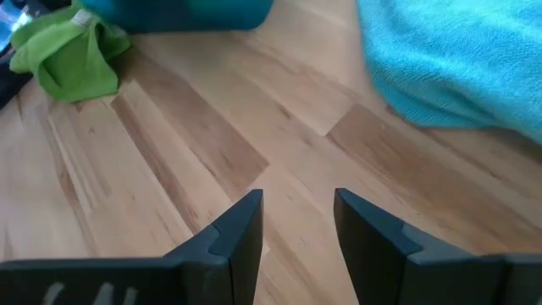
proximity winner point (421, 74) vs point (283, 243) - Point (421, 74).
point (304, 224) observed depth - 8 in.
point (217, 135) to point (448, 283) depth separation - 8 in.
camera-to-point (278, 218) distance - 8 in.
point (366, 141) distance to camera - 8 in.
